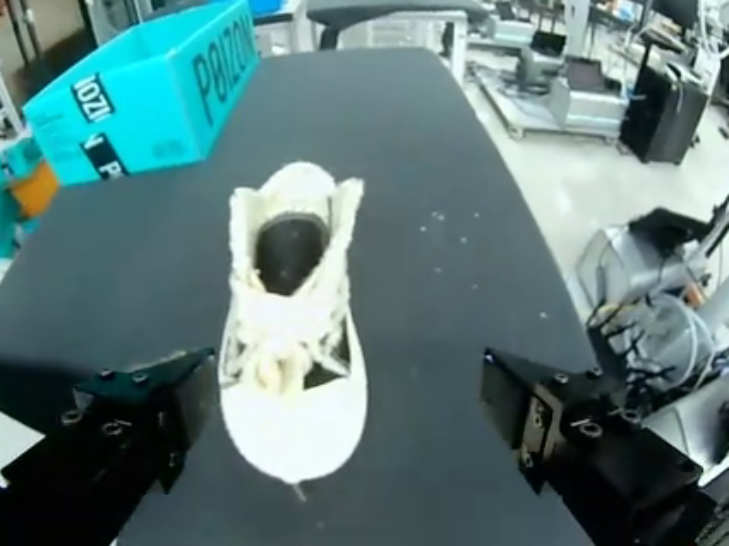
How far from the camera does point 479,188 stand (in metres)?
0.38

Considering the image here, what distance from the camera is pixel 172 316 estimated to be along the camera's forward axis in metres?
0.29

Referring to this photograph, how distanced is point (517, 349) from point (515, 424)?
0.18m

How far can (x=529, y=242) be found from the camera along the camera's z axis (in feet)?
1.06

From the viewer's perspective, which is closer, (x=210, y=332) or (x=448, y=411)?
(x=448, y=411)

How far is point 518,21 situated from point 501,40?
0.31 m

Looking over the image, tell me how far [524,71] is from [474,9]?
113.8 cm

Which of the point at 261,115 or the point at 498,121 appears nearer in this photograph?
the point at 261,115

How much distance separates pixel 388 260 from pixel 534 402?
24.3 cm

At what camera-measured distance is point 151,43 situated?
0.59m

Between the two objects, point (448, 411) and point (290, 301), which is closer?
point (290, 301)

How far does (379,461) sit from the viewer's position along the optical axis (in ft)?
0.71

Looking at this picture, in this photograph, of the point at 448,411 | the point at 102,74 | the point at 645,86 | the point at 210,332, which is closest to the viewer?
the point at 448,411

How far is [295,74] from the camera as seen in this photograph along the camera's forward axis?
1.965 feet

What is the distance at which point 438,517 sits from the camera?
18.9 centimetres

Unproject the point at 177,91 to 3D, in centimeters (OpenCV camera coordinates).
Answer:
(-22.0, -20.7, 34.5)

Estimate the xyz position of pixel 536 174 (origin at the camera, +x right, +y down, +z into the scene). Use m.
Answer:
(0.826, -0.452, 1.551)

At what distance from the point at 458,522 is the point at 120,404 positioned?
0.21m

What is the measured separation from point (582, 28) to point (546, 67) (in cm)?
41.1

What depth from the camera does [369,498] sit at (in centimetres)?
20.0

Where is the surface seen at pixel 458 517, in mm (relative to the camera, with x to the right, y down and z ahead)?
(60, 158, 187)

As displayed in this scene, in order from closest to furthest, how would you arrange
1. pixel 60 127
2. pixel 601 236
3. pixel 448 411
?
pixel 448 411, pixel 60 127, pixel 601 236

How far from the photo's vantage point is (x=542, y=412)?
0.08 metres
